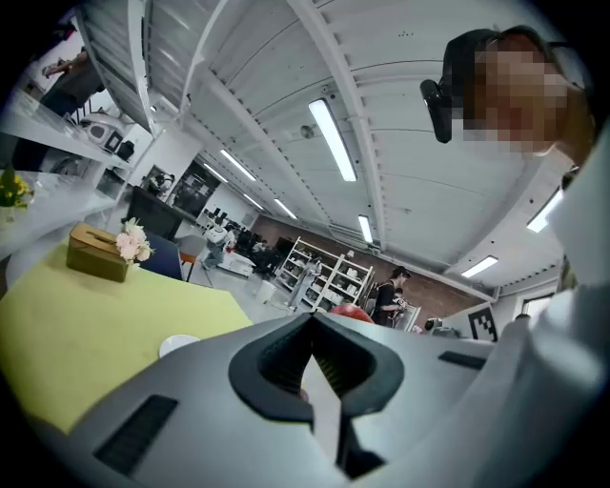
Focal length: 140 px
Is the camera closer to pixel (217,292) than to pixel (324,287)?
A) No
B) Yes
B)
depth from camera for pixel (410,221)
A) 8.8 feet
B) 14.0 feet
A)
Tell me how far into the scene pixel (340,252) sits, measured from the camera.
A) 28.6 feet
B) 15.7 feet
B)
Pixel (299,212) farther than pixel (213,255) by?
A) 1.8 feet
B) 3.9 feet
C) 8.4 feet
C)
Need depth of pixel (418,140) from the camera.
A) 2.3 feet
B) 4.1 feet
C) 1.3 feet
D) 0.7 feet
B)
